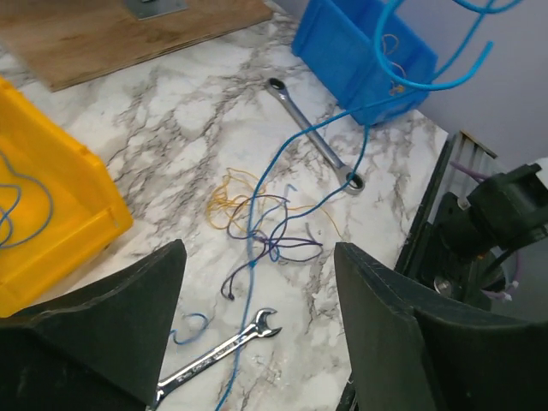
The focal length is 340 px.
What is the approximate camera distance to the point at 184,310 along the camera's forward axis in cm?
31.4

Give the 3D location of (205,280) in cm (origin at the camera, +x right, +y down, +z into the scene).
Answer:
(-7.1, 7.1, 33.6)

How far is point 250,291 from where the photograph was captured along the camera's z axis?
0.348 m

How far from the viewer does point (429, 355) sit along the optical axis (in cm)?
6.5

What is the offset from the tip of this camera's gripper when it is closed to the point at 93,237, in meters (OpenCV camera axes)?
(-0.149, 0.005, 0.133)

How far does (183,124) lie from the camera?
1.413 feet

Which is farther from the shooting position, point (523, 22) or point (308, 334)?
point (523, 22)

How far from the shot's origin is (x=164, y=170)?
384mm

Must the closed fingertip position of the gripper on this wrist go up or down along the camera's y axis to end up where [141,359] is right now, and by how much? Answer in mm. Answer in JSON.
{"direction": "down", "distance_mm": 28}

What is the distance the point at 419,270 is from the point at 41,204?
440 millimetres

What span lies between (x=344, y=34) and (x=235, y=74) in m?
0.182

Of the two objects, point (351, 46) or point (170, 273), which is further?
point (351, 46)

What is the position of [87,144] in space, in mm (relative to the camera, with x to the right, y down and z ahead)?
(-208, -72, 366)

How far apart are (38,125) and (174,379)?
239mm

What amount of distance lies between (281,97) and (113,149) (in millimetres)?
265

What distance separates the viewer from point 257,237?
15.10 inches

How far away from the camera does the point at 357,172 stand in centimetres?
50.7

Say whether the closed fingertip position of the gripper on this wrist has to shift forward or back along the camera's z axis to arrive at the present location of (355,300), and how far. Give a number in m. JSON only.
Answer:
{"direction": "back", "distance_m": 0.035}

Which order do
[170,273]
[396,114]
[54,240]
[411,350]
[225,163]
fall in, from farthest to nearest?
[396,114], [225,163], [54,240], [170,273], [411,350]

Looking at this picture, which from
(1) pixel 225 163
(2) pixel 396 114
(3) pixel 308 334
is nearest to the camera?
(3) pixel 308 334

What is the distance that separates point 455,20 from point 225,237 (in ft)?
1.815

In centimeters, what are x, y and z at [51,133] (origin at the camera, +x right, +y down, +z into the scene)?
(-18.4, -6.3, 27.2)

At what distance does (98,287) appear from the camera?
0.305 feet

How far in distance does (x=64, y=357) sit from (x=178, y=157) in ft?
1.164

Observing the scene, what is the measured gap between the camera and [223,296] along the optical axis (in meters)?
0.334

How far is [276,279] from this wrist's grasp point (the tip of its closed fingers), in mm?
224

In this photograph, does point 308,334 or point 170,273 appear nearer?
point 170,273
